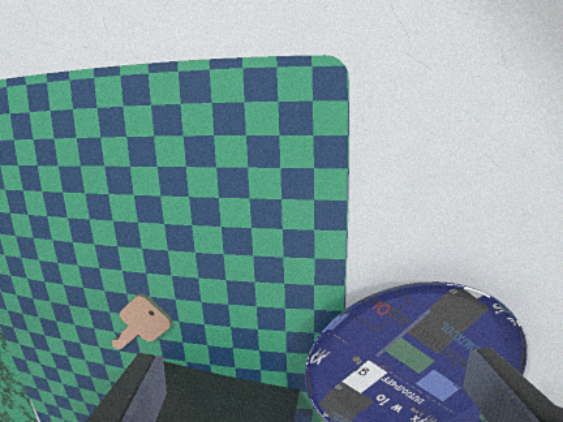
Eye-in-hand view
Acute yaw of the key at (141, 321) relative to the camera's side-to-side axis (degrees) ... 46 deg
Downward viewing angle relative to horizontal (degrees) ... 66 deg
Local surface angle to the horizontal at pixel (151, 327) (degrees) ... 0 deg
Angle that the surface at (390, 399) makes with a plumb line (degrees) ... 90 deg
